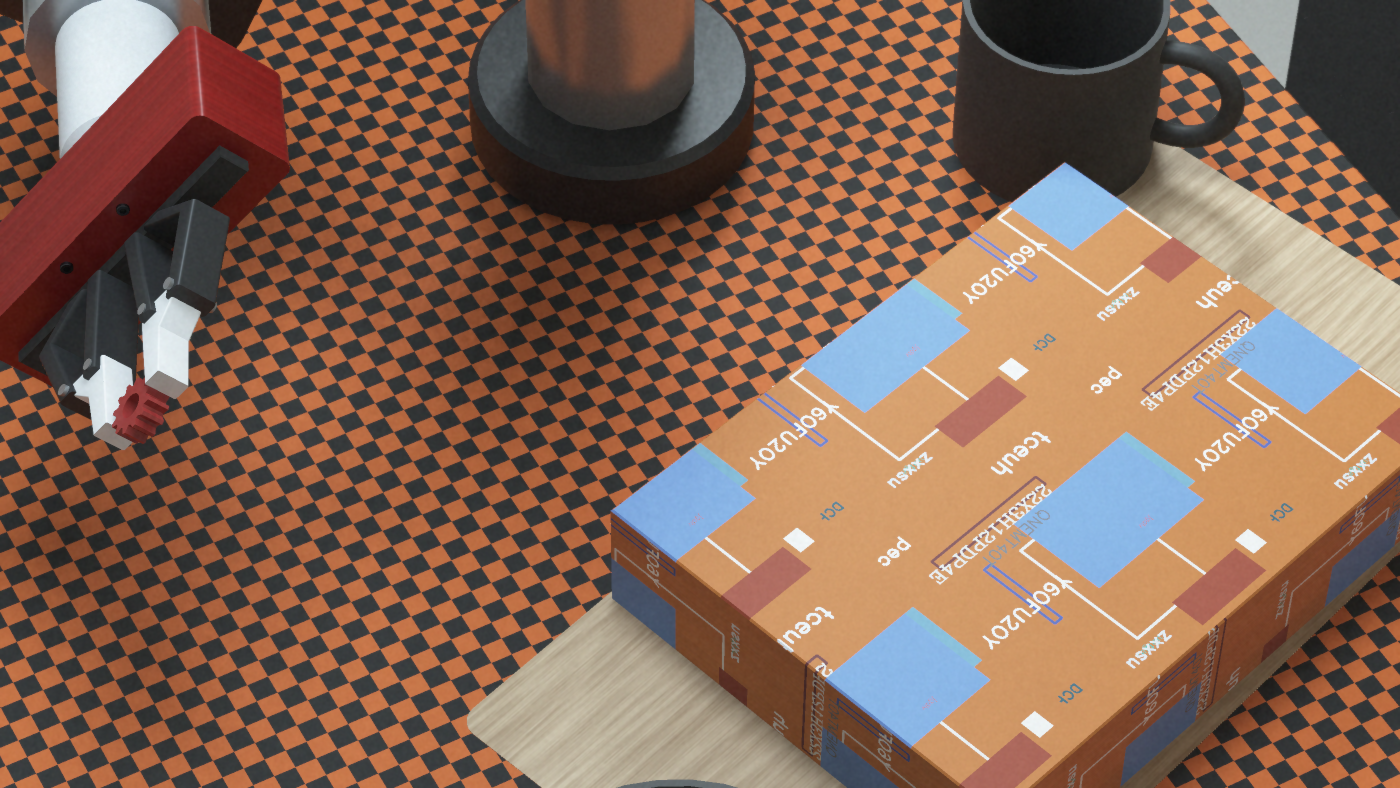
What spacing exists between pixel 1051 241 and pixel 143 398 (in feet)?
1.339

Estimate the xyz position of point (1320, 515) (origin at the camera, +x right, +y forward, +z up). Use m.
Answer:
(0.236, 1.586, -0.046)

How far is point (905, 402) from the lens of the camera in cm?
162.1

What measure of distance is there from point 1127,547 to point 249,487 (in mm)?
354

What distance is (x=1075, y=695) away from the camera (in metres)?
1.530

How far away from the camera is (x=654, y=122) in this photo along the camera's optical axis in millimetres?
1748

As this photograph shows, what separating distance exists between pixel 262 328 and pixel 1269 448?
1.372 ft

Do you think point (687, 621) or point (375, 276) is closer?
point (687, 621)

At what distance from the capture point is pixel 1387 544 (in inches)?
64.58

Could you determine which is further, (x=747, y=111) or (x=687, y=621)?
(x=747, y=111)

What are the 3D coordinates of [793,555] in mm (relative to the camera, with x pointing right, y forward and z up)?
(35, 1572, -61)

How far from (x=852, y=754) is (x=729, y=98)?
0.334m

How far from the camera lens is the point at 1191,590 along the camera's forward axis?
1.562 metres

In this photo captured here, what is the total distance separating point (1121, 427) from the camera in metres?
1.614

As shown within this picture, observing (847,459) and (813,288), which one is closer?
(847,459)

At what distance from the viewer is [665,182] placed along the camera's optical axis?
173.9 cm

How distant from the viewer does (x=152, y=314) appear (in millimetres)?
1469
